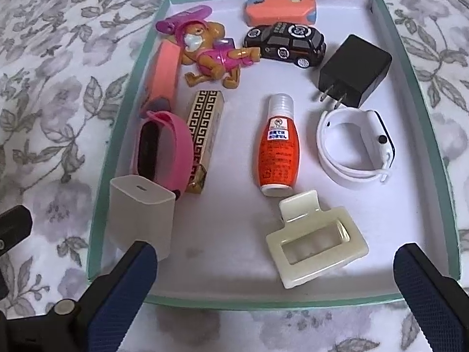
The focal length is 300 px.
[request] Which vertical edge of the frame is not the closest one to the white smartwatch, right or left? Return JSON.
[reply] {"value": "left"}
[request] Is it wrong to say the white smartwatch isn't to the left of the orange bottle at 279,147? Return JSON.
[reply] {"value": "no"}
